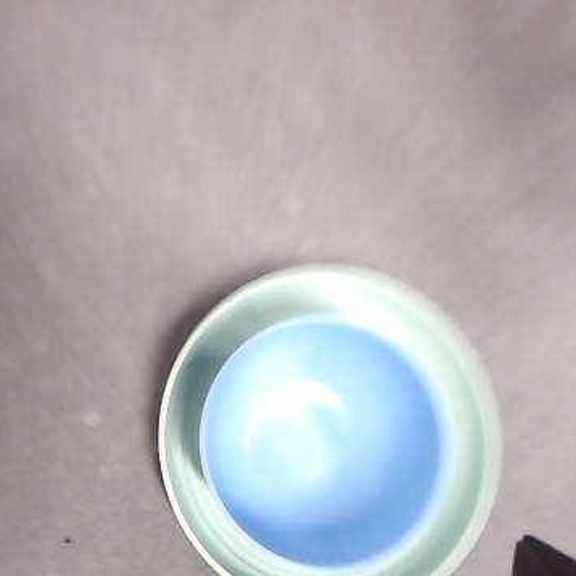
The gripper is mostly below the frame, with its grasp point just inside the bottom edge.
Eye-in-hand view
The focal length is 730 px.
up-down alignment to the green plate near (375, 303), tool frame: 4.0 cm down
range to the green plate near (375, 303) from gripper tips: 34.9 cm
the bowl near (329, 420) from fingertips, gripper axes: 4.9 cm to the right, 10.5 cm down, 30.5 cm forward
